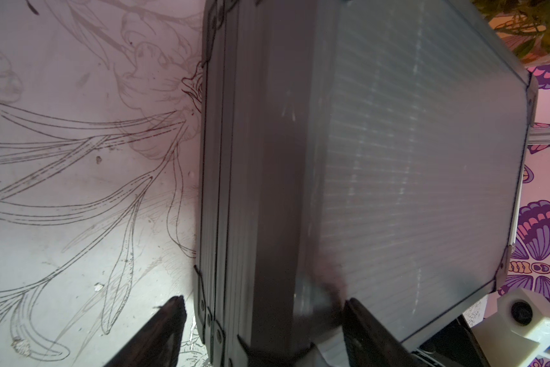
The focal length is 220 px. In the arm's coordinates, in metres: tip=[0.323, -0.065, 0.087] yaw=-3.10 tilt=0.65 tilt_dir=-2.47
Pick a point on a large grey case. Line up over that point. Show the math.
Large grey case: pixel (369, 109)
Spot straight below the gripper: (264, 309)
Offset right in the picture ≈ 0.035 m
Offset up in the picture ≈ 0.080 m
Picture right, in the arm's axes = (cos(yaw), sin(yaw)) = (cos(-3.10), sin(-3.10)) = (-0.999, -0.042)
Picture up, in the arm's axes = (-sin(yaw), cos(yaw)) = (0.042, -0.999)
Move = offset right * picture right + offset up * picture up = 0.035 * (-0.999, -0.042) + 0.080 * (0.042, -0.999) = (-0.032, -0.081) m
Goal = tip + move = (0.323, -0.065) + (-0.032, -0.081) = (0.291, -0.146) m
Distance to move = sqrt((-0.032)^2 + (-0.081)^2) = 0.087 m
Lined up already (within 0.02 m)? 0.087 >= 0.02, so no
